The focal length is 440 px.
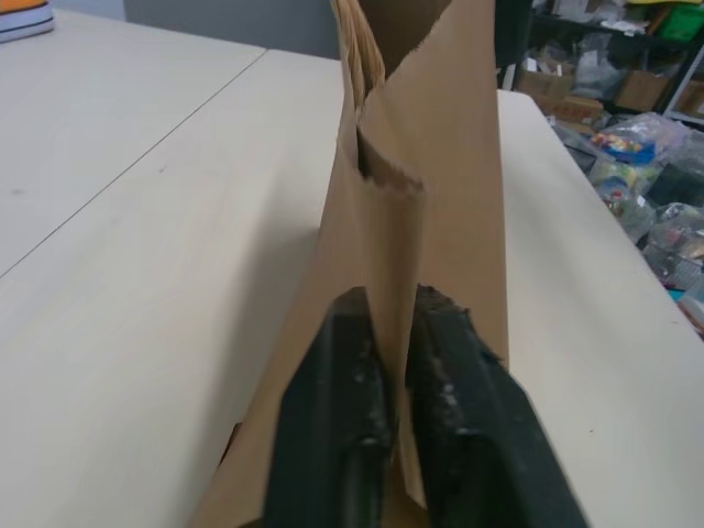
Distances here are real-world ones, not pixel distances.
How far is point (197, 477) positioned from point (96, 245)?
15.0 centimetres

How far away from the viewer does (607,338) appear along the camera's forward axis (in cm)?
25.2

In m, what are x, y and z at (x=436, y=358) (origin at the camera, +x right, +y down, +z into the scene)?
(0.012, 0.013, 0.064)

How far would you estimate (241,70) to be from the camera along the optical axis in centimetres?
51.6

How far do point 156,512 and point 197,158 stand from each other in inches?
10.16

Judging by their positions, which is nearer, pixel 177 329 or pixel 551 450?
pixel 551 450

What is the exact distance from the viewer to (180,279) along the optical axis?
23.2 cm

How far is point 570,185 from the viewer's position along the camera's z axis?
1.340ft

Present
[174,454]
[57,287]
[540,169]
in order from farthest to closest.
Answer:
[540,169] → [57,287] → [174,454]

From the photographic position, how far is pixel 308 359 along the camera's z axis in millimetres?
63

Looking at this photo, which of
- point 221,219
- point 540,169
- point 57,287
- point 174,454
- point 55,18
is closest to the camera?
point 174,454

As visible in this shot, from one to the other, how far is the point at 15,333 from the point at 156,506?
0.351ft

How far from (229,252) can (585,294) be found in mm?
228

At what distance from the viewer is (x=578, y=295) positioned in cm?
28.0

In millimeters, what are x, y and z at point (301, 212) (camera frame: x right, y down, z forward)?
(-34, -37, 298)

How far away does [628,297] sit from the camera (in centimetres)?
28.5

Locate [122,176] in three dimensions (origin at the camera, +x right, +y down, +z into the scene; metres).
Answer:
(-0.159, -0.062, 0.299)

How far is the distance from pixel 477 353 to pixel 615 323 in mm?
245

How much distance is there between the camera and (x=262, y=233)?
10.79 inches

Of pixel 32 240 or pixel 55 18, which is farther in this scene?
pixel 55 18

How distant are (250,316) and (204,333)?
0.080 feet

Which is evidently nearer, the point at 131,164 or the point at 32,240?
the point at 32,240

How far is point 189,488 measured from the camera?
5.99 inches
